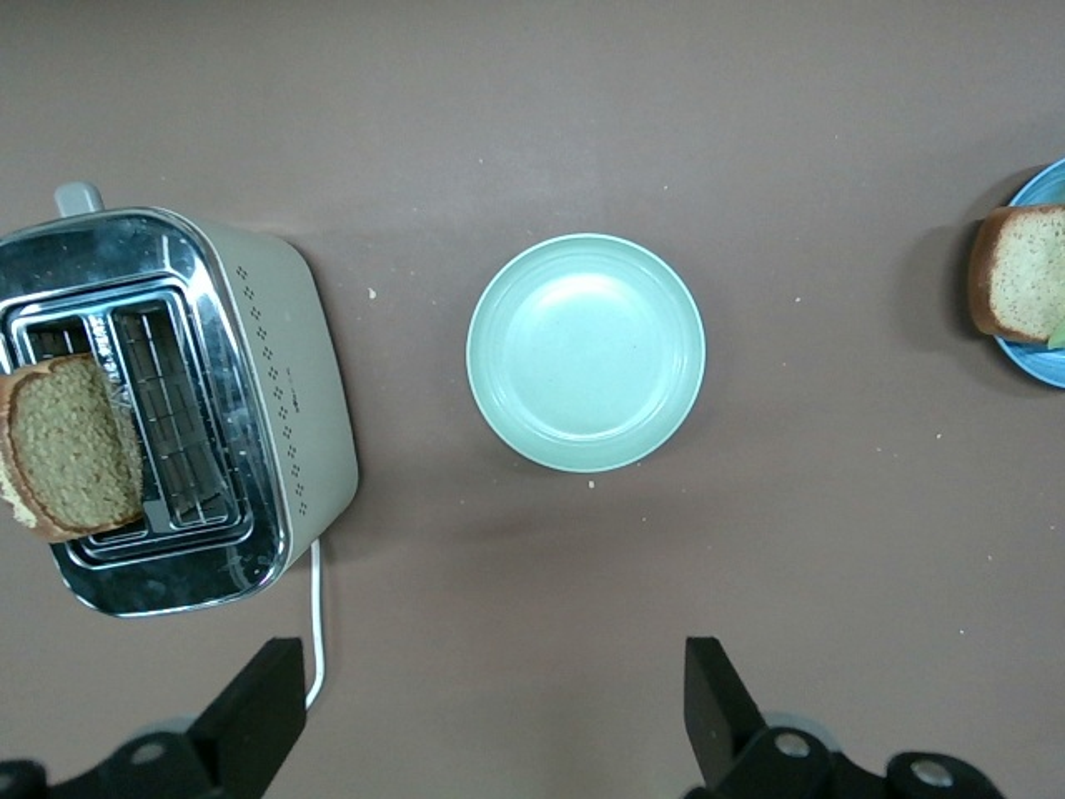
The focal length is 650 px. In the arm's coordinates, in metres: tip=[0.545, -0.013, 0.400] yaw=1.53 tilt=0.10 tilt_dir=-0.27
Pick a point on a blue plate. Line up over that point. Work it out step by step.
Blue plate: at (586, 345)
Going straight down, the gripper lands at: (536, 393)
Offset right in the image ≈ 0.043 m
Offset up in the image ≈ 0.041 m
Image right, in the arm's axes = (cos(yaw), sin(yaw)) = (cos(1.53), sin(1.53)) = (0.041, 0.999)
Image up, in the arm's axes = (-sin(yaw), cos(yaw)) = (-0.999, 0.041)
Move = offset right × image right + offset up × image up = 0.043 × (0.041, 0.999) + 0.041 × (-0.999, 0.041) = (-0.039, 0.045) m
New position = tip + move = (0.545, -0.013) + (-0.039, 0.045) = (0.506, 0.032) m
Distance to move = √((-0.039)² + 0.045²) = 0.060 m
Already lined up (within 0.02 m)? 0.060 ≥ 0.02, so no
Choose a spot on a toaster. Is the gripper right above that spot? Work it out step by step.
Toaster: at (197, 315)
Going straight down, the gripper lands at: (536, 393)
Offset right in the image ≈ -0.191 m
Offset up in the image ≈ 0.079 m
Image right, in the arm's axes = (cos(yaw), sin(yaw)) = (cos(1.53), sin(1.53)) = (0.041, 0.999)
Image up, in the arm's axes = (-sin(yaw), cos(yaw)) = (-0.999, 0.041)
Move = offset right × image right + offset up × image up = -0.191 × (0.041, 0.999) + 0.079 × (-0.999, 0.041) = (-0.087, -0.188) m
New position = tip + move = (0.545, -0.013) + (-0.087, -0.188) = (0.458, -0.201) m
Distance to move = √((-0.087)² + (-0.188)²) = 0.207 m
Lined up (within 0.02 m)? 0.207 ≥ 0.02, so no
